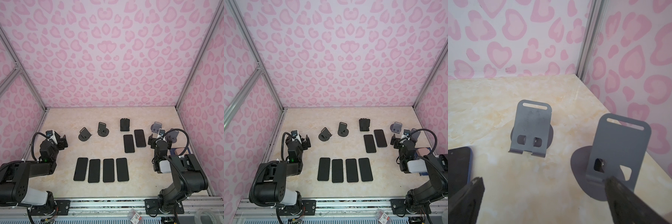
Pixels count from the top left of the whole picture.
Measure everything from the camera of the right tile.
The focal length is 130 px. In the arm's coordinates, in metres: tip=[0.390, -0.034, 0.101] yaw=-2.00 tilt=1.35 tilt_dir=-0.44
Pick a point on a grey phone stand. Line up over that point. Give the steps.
Grey phone stand: pixel (619, 147)
Spot straight below the gripper: (537, 219)
Error right in the picture ≈ 0.095 m
Error up in the picture ≈ 0.050 m
Picture right, in the arm's axes = (cos(yaw), sin(yaw)) = (cos(-2.00), sin(-2.00)) = (-0.416, -0.909)
Picture up, in the arm's axes = (-sin(yaw), cos(yaw)) = (0.909, -0.416)
Move = error right × picture right + error up × picture up = 0.095 × (-0.416, -0.909) + 0.050 × (0.909, -0.416) = (0.006, -0.107) m
Goal = tip + move = (0.390, -0.034) + (0.006, -0.107) = (0.396, -0.141) m
Length of the move = √(0.006² + (-0.107)²) = 0.107 m
Lined up before moving (within 0.02 m)? 0.107 ≥ 0.02, so no
